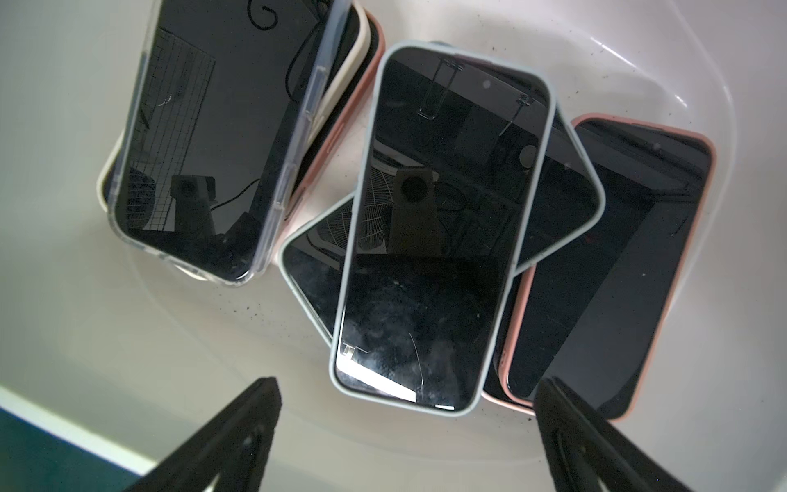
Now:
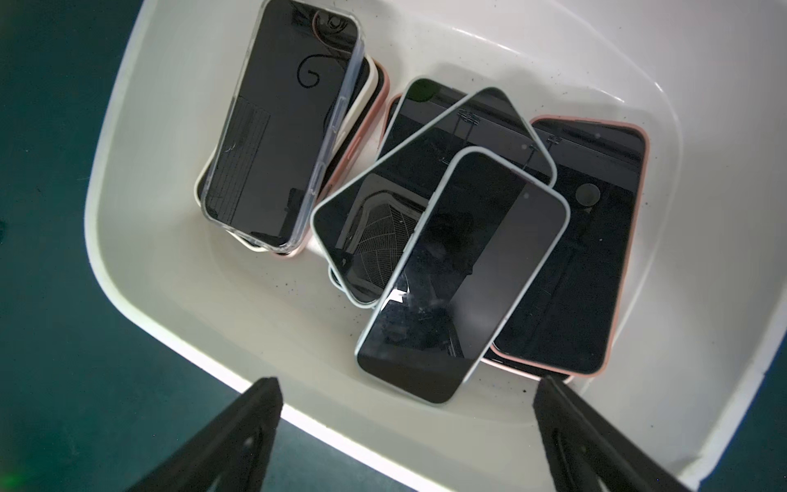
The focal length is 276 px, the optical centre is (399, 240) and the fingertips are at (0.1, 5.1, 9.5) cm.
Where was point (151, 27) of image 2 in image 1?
out of view
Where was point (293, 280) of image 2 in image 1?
[256, 302]
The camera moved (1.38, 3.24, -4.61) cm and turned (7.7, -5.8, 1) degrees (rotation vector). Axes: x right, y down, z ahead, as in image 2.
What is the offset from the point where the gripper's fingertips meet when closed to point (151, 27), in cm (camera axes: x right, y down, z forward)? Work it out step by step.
Same point in image 1: out of view, so can't triangulate
Depth: about 15.3 cm
Right of the camera: about -13.8 cm
Down from the camera: about -11.0 cm
From the fingertips = (right, down, depth) - fingertips = (-13.8, -11.0, 15.3) - (0.1, 5.1, 9.5) = (-13.9, -16.1, 5.8) cm
Is that point where the fingertips would close? no
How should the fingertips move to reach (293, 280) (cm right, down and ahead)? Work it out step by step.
Same point in image 1: (256, 302)
Lens distortion: small
Without the rotation = (256, 302) rotated by (-7.7, 5.8, -1) degrees = (286, 341)
Shift in y = 341 - 280 = 61 px
Pixels from centre = 341 - 240 = 101 px
Depth = (focal length * move down - pixels from centre * move ahead) / shift = (276 * 3.24 - 101 * (-4.61)) / 61 = (894.24 - (-465.61)) / 61 = 1359.85 / 61 = 22.3 cm
Right of the camera: about -8.6 cm
Down from the camera: about 3.0 cm
From the fingertips = (right, down, depth) - fingertips = (-8.6, 3.0, 22.3) - (0.1, 5.1, 9.5) = (-8.7, -2.1, 12.8) cm
Is that point where the fingertips would close? no
